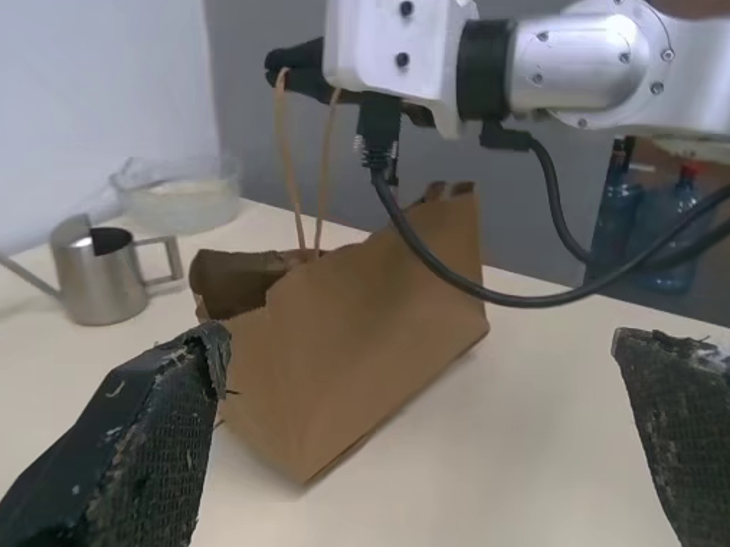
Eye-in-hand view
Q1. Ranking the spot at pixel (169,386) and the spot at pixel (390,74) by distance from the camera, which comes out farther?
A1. spot at pixel (390,74)

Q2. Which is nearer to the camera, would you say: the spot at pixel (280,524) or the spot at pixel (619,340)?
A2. spot at pixel (619,340)

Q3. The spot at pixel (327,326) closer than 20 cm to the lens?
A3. No

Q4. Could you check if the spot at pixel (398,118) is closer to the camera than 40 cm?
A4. Yes

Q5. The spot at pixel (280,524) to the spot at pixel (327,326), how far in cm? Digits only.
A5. 12.0

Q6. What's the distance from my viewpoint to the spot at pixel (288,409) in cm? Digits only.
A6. 31.1

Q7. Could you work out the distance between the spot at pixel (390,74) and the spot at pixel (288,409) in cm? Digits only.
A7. 18.5

